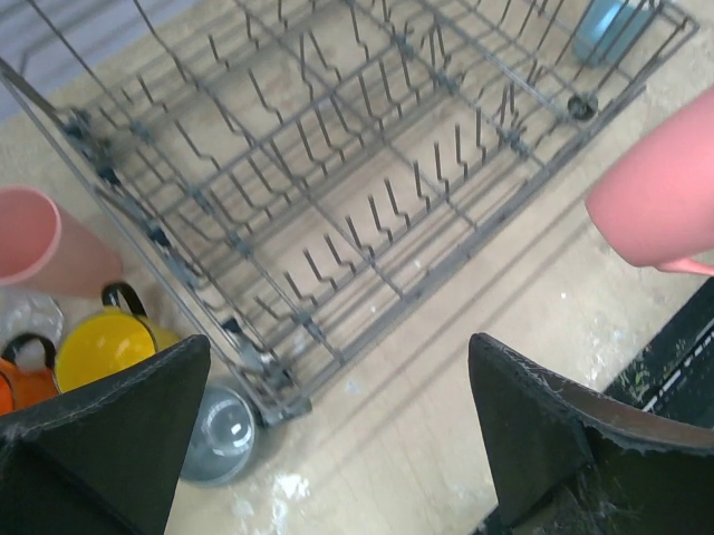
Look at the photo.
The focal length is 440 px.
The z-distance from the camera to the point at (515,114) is 537 mm.
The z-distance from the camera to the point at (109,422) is 88 mm.
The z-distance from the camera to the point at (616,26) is 484 mm.
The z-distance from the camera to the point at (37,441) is 68 mm.
